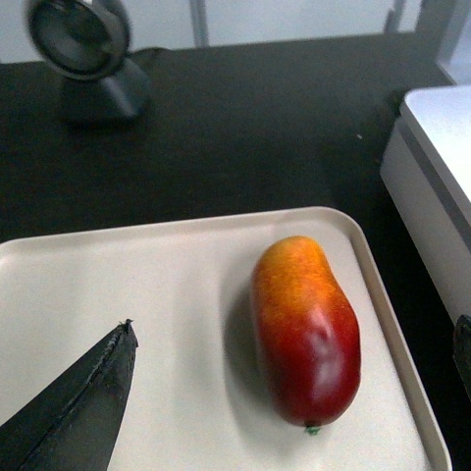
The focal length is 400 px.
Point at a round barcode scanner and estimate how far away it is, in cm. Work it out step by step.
Position in the image: (81, 36)
Edge pixels: (54, 69), (129, 43)
Size in the image = sqrt((129 - 54)^2 + (69 - 43)^2) = 79 px
True size ≈ 7.4 cm
Depth = focal length * true size / size in the image = 400 * 7.4 / 79 = 37.5 cm
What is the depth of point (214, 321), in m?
0.272
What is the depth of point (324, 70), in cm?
48.7
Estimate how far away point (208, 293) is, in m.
0.286
